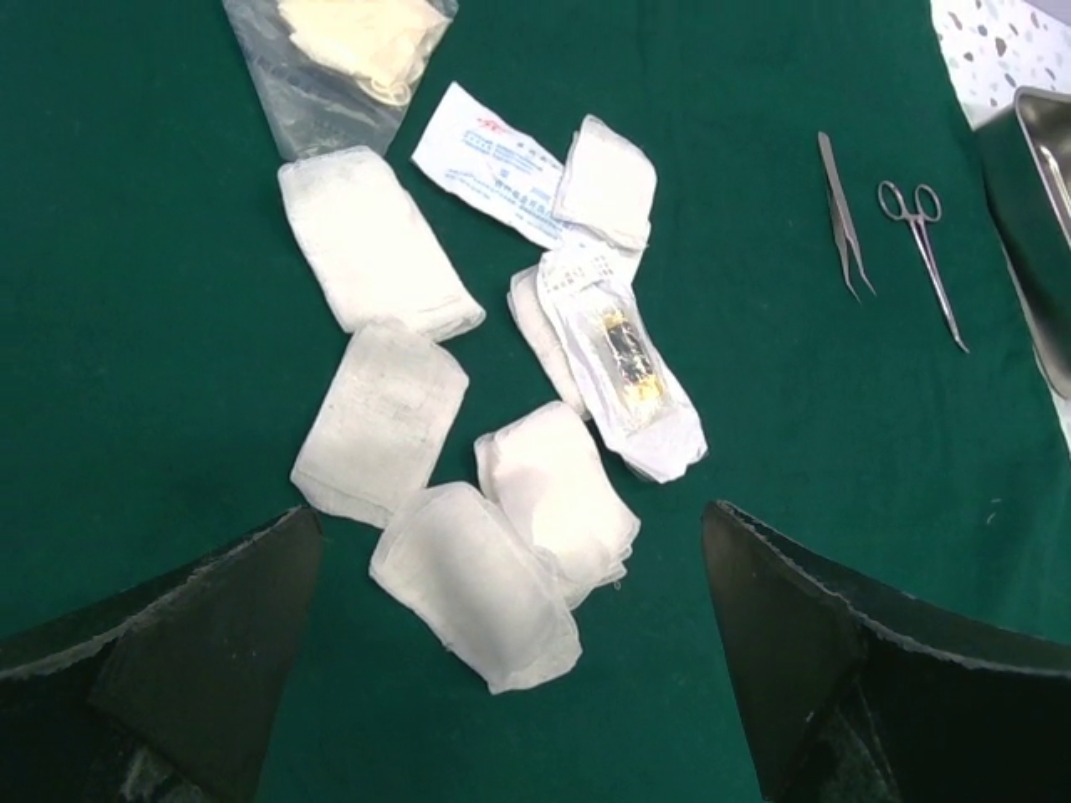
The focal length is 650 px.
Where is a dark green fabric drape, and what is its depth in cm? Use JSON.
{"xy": [173, 342], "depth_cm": 21.9}
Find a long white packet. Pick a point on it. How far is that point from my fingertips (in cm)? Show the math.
Where the fingertips would meet: pixel (510, 514), depth: about 14.8 cm
Long white packet: pixel (648, 422), depth: about 29.0 cm
Forward = object depth - fingertip depth = 29.0 - 14.8 = 14.2 cm
Right of the fingertips: about 5.3 cm
Down from the fingertips: about -1.8 cm
Distance = sqrt(forward^2 + right^2 + down^2) = sqrt(14.2^2 + 5.3^2 + (-1.8)^2) = 15.3 cm
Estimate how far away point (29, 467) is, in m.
0.193
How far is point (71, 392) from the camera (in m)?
0.202
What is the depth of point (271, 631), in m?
0.119
